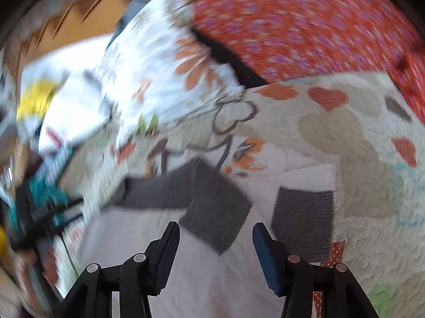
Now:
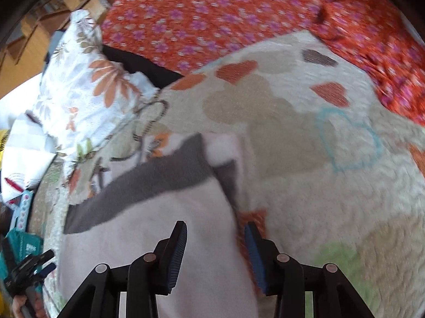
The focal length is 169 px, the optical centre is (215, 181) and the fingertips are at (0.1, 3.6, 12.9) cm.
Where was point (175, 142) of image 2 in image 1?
[269, 152]
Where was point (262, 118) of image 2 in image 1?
[352, 156]
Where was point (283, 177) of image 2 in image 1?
[362, 218]
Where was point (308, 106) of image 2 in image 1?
[388, 157]
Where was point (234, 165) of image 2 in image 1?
[331, 195]
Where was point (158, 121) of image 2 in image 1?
[245, 123]
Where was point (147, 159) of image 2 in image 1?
[235, 159]
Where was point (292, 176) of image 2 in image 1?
[369, 218]
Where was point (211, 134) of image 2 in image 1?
[307, 156]
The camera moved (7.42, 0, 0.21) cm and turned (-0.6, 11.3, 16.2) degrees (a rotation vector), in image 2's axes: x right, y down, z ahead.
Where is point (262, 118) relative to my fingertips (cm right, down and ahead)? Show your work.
Match in image 1: (352, 156)
Lens distortion: too large to triangulate
Depth by eye ≈ 20.3 cm
Right of the camera ≈ 6.1 cm
Down from the camera ≈ -8.1 cm
From the fingertips = (right, down, depth) - fingertips = (6.1, -8.1, 20.3) - (0.1, 3.6, 12.9) = (6.0, -11.7, 7.4) cm
Would closing now pinch that exact spot? no
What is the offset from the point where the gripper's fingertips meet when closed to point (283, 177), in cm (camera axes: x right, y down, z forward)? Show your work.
Match in image 1: (362, 218)
Lens distortion: too large to triangulate
Depth by eye ≈ 16.3 cm
Right of the camera ≈ 6.9 cm
Down from the camera ≈ -0.4 cm
From the fingertips = (right, down, depth) - fingertips = (6.9, -0.4, 16.3) - (0.1, 3.6, 12.9) = (6.8, -4.0, 3.4) cm
Would closing now pinch that exact spot? no
